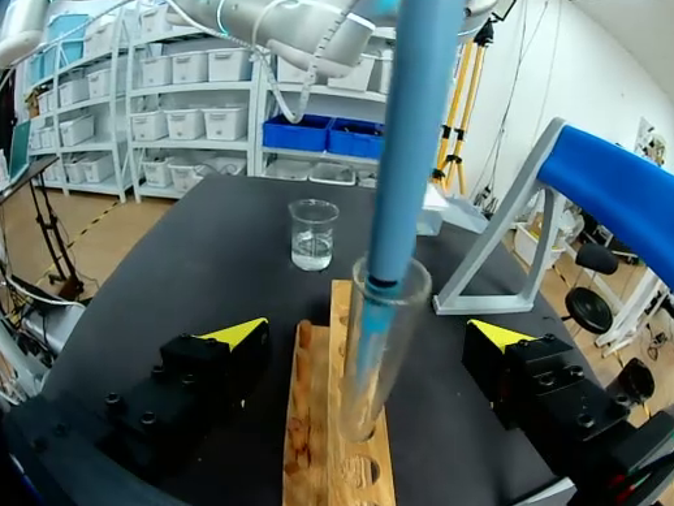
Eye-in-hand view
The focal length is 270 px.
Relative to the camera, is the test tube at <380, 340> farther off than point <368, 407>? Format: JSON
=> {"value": false}
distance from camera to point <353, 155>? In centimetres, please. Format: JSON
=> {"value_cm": 164.2}
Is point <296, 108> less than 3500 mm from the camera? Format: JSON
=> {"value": true}
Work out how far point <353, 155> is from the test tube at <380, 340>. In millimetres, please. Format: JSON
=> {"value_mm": 1693}
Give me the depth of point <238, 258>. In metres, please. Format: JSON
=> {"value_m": 0.391}
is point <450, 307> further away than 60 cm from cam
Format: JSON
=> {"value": false}
